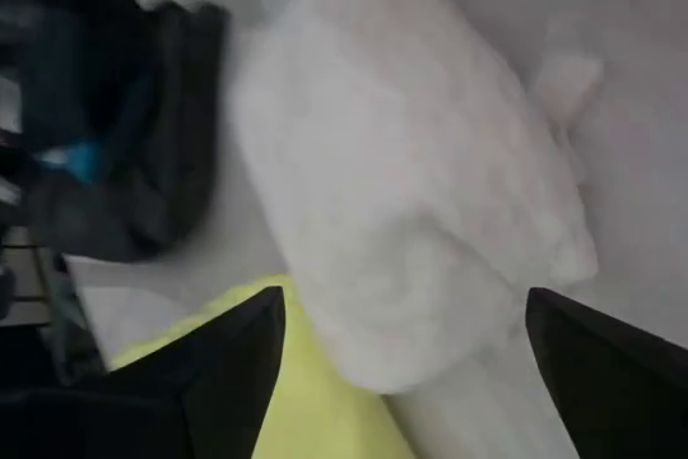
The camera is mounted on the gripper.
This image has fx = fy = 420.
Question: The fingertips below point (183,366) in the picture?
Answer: No.

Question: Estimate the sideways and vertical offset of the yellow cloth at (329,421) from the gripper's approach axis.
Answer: You'd move 3.3 cm to the left and 14.3 cm down.

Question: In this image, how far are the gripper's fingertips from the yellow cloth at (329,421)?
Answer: It's 17.8 cm.

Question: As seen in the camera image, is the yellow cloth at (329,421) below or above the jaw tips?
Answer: In the camera image, the yellow cloth at (329,421) is below the jaw tips.

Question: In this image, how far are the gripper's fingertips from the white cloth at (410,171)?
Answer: It's 9.0 cm.

